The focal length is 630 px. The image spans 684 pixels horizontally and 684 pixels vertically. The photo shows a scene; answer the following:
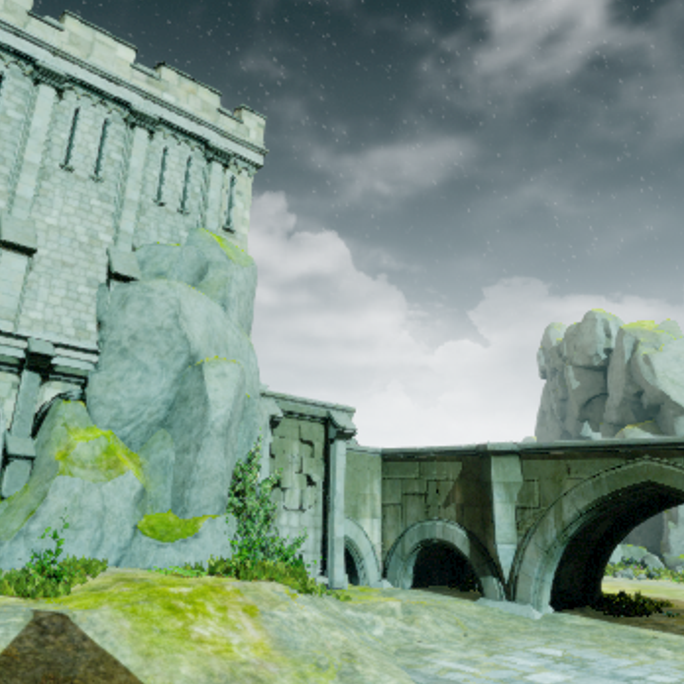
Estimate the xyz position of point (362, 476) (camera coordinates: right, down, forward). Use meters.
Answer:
(0.64, 4.94, 24.74)

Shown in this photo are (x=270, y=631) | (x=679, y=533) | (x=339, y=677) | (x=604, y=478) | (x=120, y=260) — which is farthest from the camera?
(x=679, y=533)

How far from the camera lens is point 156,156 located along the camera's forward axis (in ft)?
66.7

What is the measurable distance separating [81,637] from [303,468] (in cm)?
1267

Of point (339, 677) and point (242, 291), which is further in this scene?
point (242, 291)

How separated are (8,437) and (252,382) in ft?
23.5

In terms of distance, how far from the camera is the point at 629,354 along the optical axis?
5346 centimetres

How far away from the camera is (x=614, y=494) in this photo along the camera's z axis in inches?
763

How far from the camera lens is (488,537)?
21949mm

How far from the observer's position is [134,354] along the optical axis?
17.2m

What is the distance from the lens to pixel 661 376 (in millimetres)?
50402

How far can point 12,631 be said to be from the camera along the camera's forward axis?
30.9ft

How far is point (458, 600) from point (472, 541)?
1862mm

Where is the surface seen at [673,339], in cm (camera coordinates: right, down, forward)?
(2564, -63, 5239)

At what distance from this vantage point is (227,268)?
20272mm

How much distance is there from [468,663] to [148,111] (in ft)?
58.8

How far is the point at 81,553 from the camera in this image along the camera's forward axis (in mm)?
14679

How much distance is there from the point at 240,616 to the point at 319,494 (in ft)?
34.8

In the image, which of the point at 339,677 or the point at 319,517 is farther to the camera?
the point at 319,517

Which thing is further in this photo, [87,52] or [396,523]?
[396,523]

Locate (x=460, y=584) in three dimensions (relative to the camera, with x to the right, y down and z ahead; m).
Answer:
(4.10, 8.53, 24.25)

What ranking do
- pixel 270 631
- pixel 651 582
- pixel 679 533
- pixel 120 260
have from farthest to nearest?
pixel 679 533 → pixel 651 582 → pixel 120 260 → pixel 270 631

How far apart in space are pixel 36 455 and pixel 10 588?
4.19 meters
